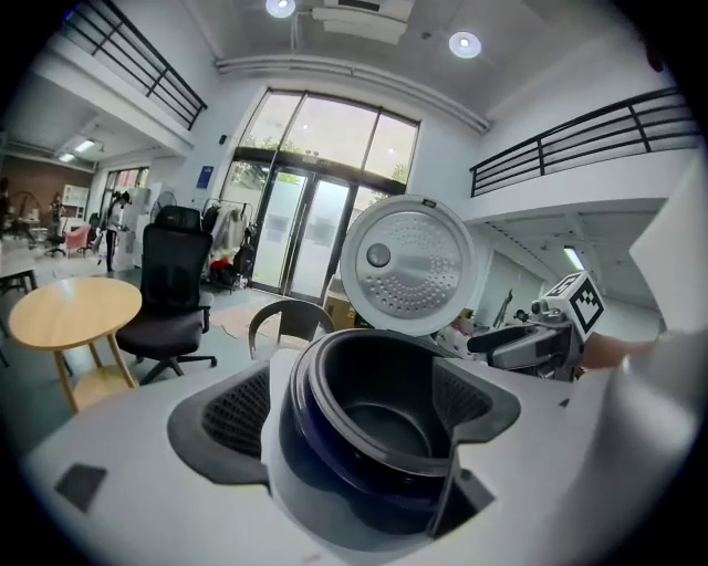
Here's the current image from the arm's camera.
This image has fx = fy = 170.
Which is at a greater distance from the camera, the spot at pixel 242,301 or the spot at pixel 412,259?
spot at pixel 242,301
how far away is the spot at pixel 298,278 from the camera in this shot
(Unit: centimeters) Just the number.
348
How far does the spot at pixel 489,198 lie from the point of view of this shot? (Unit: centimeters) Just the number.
244
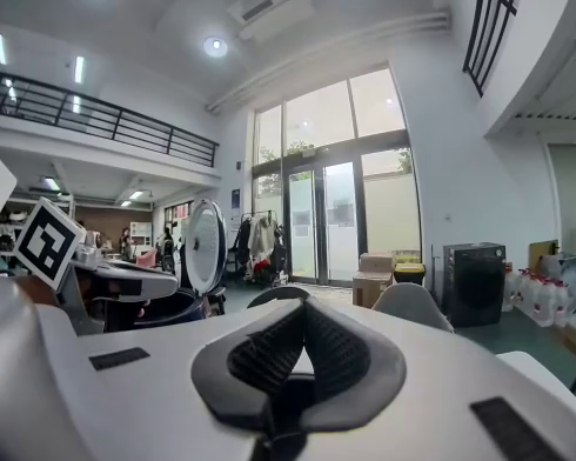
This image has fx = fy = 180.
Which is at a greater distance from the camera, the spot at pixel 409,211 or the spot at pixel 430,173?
spot at pixel 409,211
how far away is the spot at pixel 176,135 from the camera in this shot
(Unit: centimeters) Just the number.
432
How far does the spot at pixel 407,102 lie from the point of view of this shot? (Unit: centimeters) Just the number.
244
